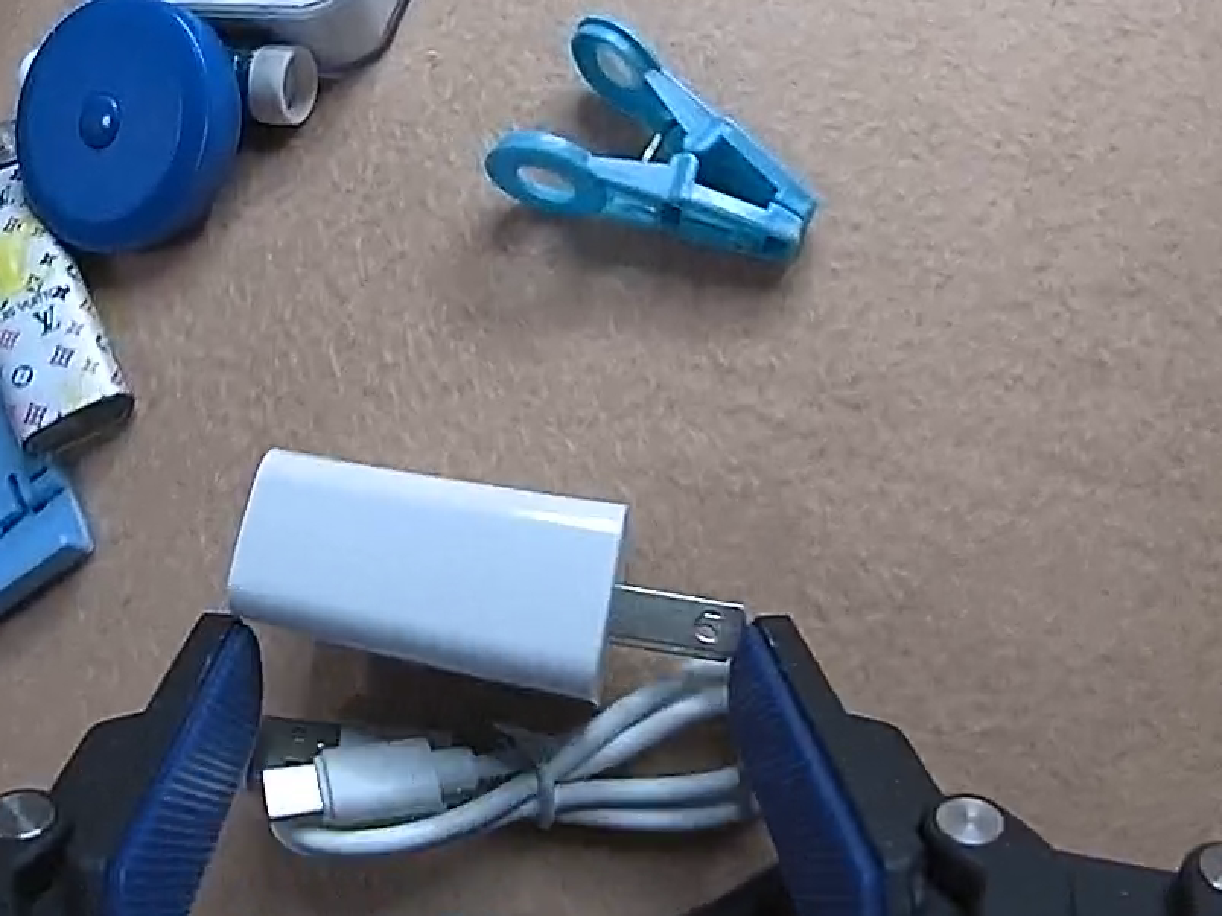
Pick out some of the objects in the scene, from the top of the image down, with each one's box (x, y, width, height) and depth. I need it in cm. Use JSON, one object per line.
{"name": "blue clothespin", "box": [485, 15, 332, 245], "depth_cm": 14.5}
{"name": "white USB cable", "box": [260, 673, 492, 184], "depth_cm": 12.0}

